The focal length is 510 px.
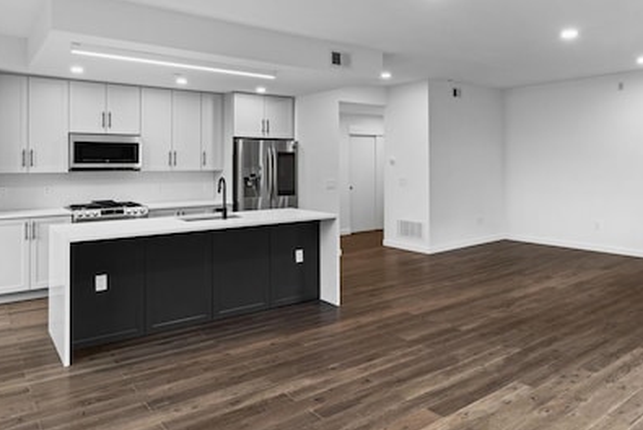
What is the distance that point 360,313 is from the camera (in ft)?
16.2

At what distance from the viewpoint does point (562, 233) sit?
7987mm

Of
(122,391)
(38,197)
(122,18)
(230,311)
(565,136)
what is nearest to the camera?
(122,391)

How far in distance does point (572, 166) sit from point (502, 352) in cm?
504

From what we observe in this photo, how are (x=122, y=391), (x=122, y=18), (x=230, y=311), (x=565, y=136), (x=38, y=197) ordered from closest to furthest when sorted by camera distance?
(x=122, y=391), (x=122, y=18), (x=230, y=311), (x=38, y=197), (x=565, y=136)

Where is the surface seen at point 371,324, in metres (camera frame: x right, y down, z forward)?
(0.47, 0.95, 4.59)

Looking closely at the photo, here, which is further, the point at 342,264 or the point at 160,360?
the point at 342,264

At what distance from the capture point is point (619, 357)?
3.64 m

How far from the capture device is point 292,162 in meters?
8.08

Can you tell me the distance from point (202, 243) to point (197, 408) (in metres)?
1.76

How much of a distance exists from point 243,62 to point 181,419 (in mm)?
3224

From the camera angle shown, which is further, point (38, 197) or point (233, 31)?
point (38, 197)

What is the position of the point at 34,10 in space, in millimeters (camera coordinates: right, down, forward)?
(-2390, -1742, 4497)

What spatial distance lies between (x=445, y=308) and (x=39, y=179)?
196 inches

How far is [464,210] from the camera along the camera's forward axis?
26.8 feet

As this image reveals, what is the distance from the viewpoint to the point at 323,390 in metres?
3.36

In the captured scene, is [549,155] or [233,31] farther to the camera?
[549,155]

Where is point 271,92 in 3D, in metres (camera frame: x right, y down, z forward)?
(-0.69, -1.77, 7.33)

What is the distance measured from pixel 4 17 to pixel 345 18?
3040 millimetres

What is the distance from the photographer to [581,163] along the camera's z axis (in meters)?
7.58

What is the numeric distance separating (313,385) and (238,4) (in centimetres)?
295

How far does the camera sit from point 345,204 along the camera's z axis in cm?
1003

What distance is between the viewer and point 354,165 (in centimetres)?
1012
